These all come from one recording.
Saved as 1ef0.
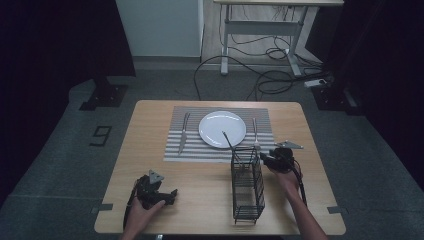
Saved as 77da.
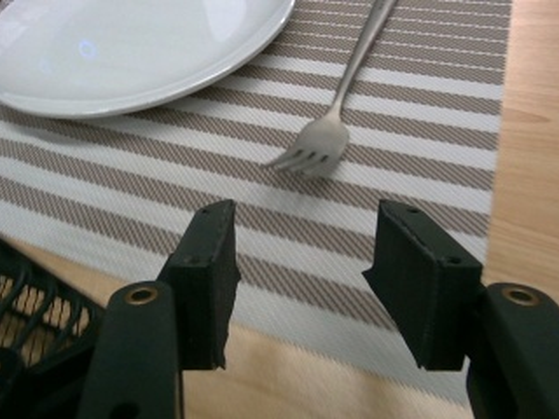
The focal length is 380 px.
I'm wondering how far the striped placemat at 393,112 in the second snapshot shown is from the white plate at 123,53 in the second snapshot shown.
I'd say 16.8 cm.
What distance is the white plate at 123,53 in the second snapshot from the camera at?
About 23.4 cm from the camera.
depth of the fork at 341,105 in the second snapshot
Close to 19.0 cm.
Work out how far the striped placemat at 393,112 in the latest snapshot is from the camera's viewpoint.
Close to 18.4 cm.
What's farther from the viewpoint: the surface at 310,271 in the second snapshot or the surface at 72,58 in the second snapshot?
the surface at 72,58 in the second snapshot
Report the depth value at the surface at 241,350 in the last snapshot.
Around 12.9 cm.
